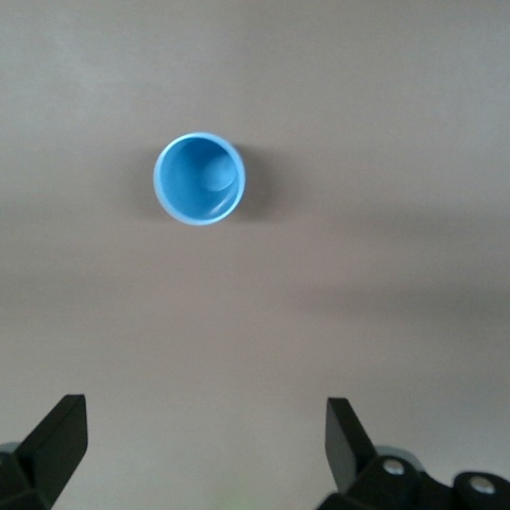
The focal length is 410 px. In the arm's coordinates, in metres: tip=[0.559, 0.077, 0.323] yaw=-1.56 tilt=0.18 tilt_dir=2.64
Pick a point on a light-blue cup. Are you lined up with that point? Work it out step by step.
Light-blue cup: pixel (200, 167)
Spot straight below the gripper: (250, 231)
Offset right in the picture ≈ -0.054 m
Offset up in the picture ≈ 0.074 m
Picture right, in the arm's axes = (cos(yaw), sin(yaw)) = (cos(-1.56), sin(-1.56)) = (0.011, -1.000)
Picture up, in the arm's axes = (-sin(yaw), cos(yaw)) = (1.000, 0.011)
Move = offset right * picture right + offset up * picture up = -0.054 * (0.011, -1.000) + 0.074 * (1.000, 0.011) = (0.073, 0.055) m
Goal = tip + move = (0.559, 0.077) + (0.073, 0.055) = (0.632, 0.132) m
Distance to move = sqrt(0.073^2 + 0.055^2) = 0.091 m
Lined up (within 0.02 m)? 0.091 >= 0.02, so no
